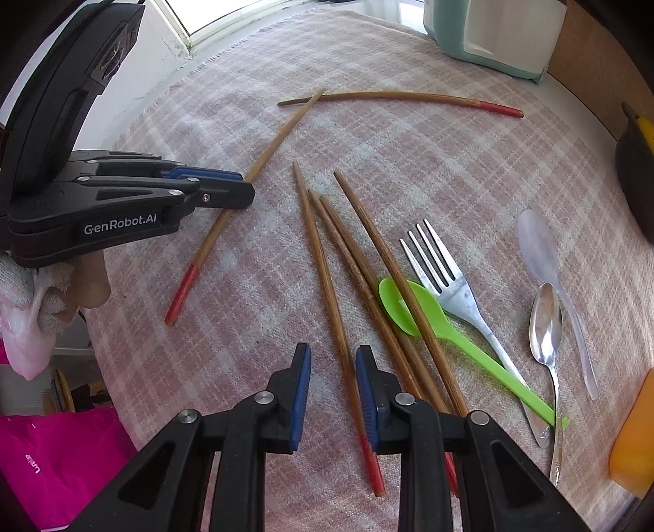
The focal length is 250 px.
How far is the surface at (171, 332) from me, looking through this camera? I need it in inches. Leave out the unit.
6.0

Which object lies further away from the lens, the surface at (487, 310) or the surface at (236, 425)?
surface at (487, 310)

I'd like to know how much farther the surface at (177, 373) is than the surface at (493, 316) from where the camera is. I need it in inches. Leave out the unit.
1.0

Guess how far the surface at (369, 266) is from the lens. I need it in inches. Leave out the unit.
5.3

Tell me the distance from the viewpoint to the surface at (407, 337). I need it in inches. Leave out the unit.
5.0

